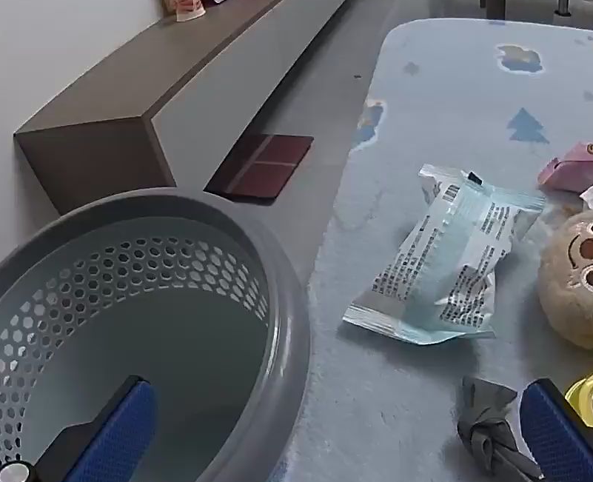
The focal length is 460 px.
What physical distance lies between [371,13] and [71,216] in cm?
209.2

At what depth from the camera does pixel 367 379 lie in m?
0.202

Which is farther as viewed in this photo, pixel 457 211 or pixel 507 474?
pixel 457 211

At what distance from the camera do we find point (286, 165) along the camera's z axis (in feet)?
3.626

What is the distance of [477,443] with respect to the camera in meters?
0.156

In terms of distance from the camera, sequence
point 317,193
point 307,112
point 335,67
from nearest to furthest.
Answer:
point 317,193
point 307,112
point 335,67

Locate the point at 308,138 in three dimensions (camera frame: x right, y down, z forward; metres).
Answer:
(0.029, -0.272, 1.182)

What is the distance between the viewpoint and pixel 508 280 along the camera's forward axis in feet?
0.747

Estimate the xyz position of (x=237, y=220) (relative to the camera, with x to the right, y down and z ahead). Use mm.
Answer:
(-35, -12, 268)

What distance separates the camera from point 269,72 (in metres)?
1.005

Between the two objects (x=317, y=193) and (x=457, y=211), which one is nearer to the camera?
(x=457, y=211)

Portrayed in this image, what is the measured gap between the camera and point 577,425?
0.077 meters

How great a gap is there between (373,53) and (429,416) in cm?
163.0

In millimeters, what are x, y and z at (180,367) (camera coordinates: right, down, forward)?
(-112, 119, 413)

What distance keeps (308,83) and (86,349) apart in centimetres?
127.9

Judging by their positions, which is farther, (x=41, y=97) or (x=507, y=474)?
(x=41, y=97)

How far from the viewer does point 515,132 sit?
1.070 ft

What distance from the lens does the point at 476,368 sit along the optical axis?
195 millimetres

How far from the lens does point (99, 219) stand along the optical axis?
32.4 cm

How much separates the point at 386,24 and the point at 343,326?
197.3cm

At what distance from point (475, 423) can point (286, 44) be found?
3.585ft

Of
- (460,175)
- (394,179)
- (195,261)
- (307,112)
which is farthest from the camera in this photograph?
(307,112)

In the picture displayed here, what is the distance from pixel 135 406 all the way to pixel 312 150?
1.082 m
